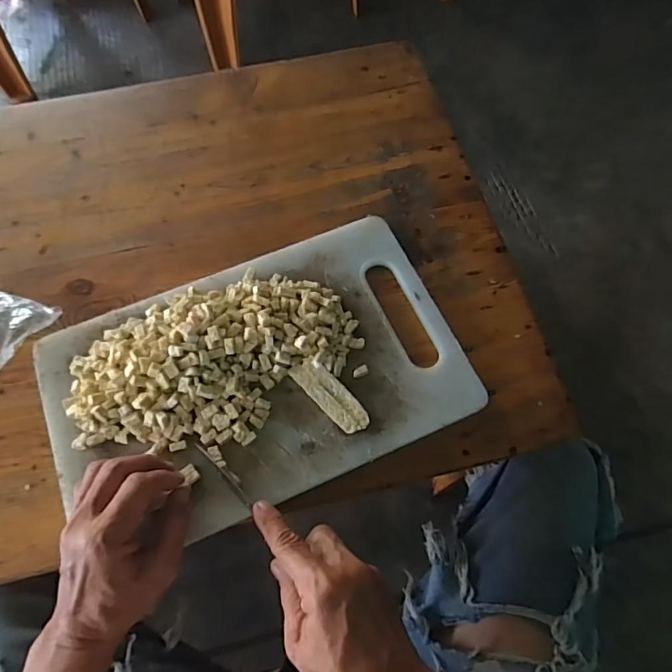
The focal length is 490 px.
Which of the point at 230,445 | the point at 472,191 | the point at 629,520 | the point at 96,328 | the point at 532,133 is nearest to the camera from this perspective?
the point at 230,445

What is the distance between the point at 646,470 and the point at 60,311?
3.783 ft

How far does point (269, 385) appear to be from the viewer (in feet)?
1.571

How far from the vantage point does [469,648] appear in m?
0.455

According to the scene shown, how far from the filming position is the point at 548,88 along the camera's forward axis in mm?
1484

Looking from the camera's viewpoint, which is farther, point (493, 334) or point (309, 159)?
point (309, 159)

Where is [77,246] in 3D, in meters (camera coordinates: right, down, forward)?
(-0.299, -0.103, 0.562)

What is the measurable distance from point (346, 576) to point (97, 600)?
0.598 ft

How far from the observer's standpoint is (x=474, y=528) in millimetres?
526

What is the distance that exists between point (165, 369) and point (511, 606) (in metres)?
0.399

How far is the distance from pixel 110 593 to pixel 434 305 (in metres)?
0.380

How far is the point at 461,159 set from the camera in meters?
0.612

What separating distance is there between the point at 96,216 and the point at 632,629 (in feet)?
3.814

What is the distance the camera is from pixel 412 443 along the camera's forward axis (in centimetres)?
46.2

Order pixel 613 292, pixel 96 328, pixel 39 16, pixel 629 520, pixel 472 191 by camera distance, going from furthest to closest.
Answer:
1. pixel 39 16
2. pixel 613 292
3. pixel 629 520
4. pixel 472 191
5. pixel 96 328

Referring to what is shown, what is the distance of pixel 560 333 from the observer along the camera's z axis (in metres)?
1.237

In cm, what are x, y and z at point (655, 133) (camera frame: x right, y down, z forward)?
(92.5, -58.7, 140.6)

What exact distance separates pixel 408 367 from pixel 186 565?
2.390 feet

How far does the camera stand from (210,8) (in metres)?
1.401

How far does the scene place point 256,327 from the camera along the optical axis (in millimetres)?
475

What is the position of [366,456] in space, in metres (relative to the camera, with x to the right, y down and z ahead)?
(0.028, 0.112, 0.453)

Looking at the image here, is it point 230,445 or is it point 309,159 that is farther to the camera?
point 309,159

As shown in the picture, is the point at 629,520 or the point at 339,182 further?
the point at 629,520
